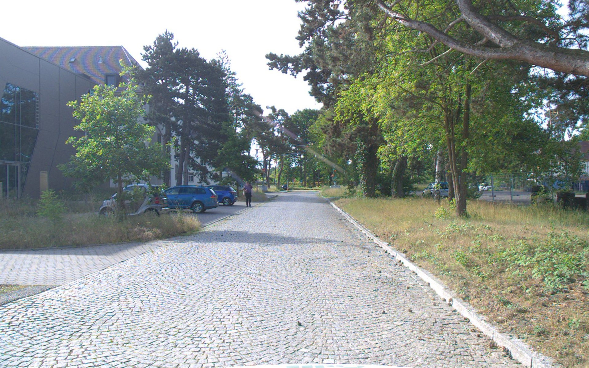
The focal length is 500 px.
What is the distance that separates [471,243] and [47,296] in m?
7.84

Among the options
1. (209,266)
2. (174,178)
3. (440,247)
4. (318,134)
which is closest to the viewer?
(209,266)

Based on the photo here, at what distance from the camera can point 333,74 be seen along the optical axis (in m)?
13.3

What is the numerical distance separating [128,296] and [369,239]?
8.76 m

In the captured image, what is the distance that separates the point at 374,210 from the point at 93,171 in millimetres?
11981

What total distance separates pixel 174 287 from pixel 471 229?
323 inches

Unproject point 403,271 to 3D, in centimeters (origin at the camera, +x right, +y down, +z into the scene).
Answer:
(186, 154, 881)

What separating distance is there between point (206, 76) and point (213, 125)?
581 cm

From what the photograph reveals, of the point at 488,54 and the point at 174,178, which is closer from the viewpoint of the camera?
the point at 488,54

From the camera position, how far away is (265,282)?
7749 mm

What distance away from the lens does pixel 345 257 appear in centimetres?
1061

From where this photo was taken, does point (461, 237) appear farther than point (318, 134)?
No

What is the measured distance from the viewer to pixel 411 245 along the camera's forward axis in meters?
11.3

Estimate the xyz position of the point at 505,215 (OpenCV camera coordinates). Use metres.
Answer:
(7.30, 1.17, 17.52)

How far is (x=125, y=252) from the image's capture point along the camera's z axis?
38.3 ft

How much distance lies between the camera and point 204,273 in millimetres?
8605

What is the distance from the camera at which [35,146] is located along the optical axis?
114ft

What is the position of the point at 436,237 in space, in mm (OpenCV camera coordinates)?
(3127, 1224, 11329)

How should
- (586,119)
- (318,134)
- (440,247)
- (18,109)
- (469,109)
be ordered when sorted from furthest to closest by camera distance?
1. (18,109)
2. (318,134)
3. (469,109)
4. (586,119)
5. (440,247)

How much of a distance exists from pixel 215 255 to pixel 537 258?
635cm

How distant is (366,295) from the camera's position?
6872mm

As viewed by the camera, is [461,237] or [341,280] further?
[461,237]

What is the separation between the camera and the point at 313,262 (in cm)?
979
